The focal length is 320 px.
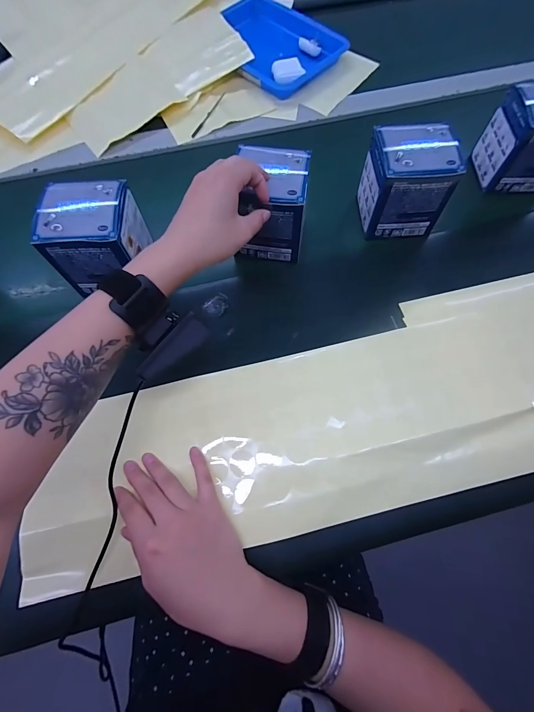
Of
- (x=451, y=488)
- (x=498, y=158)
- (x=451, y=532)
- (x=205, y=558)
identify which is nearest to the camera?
(x=205, y=558)

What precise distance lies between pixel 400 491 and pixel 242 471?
0.482ft

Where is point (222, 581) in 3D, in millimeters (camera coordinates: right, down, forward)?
(-35, 176, 254)

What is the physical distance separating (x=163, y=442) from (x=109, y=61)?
0.62 m

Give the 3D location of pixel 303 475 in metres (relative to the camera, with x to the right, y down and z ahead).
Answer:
(0.034, 0.110, 0.301)

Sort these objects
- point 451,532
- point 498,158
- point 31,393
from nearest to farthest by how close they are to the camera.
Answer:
point 31,393, point 498,158, point 451,532

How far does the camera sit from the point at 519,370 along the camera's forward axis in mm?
338

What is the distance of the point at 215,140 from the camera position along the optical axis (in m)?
0.49

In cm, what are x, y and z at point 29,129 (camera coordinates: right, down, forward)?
(-35.8, -34.2, 48.9)

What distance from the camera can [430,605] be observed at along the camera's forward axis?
1.06m

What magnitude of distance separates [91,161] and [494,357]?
0.59 m

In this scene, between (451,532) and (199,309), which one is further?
(451,532)

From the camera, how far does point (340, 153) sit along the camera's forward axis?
520 mm

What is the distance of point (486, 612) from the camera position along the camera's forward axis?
39.00 inches

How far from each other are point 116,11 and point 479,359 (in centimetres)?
80.4

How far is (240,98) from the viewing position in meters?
0.52

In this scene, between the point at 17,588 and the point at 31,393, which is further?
the point at 17,588

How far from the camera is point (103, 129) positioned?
0.49 m

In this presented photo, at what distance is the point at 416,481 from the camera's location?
0.985ft

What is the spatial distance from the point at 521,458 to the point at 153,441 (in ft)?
1.14

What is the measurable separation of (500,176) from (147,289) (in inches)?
18.34

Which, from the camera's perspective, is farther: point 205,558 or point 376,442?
point 376,442

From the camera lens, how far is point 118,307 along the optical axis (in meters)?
0.23
